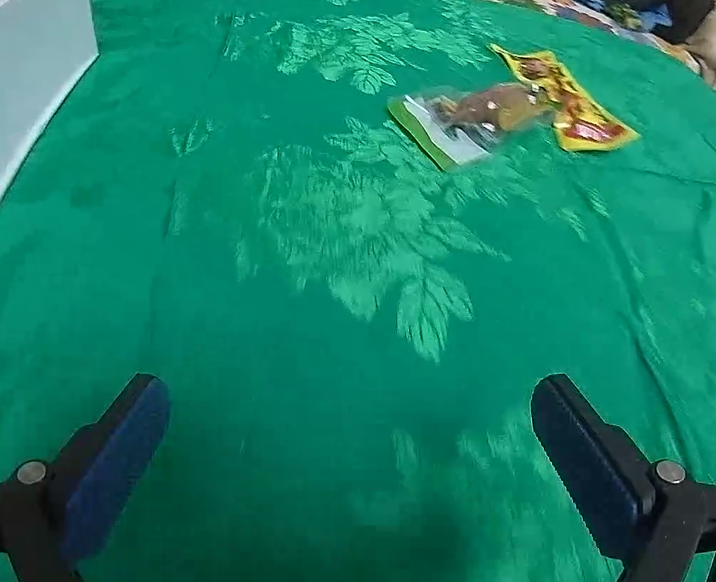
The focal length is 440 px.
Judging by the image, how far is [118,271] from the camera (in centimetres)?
17.1

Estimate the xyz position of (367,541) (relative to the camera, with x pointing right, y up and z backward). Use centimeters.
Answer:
(0.4, -8.2, -12.6)

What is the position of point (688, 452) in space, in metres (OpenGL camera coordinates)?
(0.152, -0.079, -0.149)

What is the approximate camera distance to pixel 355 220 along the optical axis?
205mm

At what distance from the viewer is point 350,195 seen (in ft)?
0.701

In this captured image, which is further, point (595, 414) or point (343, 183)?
point (343, 183)

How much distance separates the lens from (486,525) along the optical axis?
0.132m

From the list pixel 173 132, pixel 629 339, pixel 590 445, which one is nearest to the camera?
pixel 590 445

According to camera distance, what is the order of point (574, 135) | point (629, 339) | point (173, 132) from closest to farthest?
1. point (629, 339)
2. point (173, 132)
3. point (574, 135)

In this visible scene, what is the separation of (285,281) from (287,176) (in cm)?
6.6

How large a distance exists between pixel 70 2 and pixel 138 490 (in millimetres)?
321

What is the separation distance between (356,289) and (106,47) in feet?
1.068

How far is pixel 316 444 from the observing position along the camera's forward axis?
0.471ft

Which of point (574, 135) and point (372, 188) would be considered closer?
point (372, 188)

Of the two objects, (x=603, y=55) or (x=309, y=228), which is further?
(x=603, y=55)

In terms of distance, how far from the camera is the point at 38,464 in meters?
0.064

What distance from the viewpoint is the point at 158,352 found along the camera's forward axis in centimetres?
15.4

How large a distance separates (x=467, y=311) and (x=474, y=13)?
0.409 metres

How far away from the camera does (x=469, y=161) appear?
0.797 ft

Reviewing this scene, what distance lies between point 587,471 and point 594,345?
0.116 metres

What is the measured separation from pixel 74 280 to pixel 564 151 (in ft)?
0.988

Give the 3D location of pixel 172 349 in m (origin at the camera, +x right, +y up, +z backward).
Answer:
(-0.070, -0.023, -0.155)

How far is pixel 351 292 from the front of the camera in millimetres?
181
